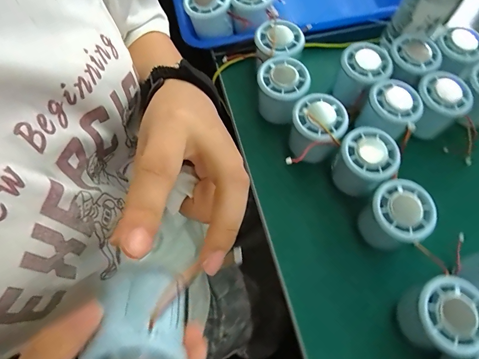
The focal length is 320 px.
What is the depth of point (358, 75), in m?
0.360
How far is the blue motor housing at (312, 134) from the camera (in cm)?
35.1
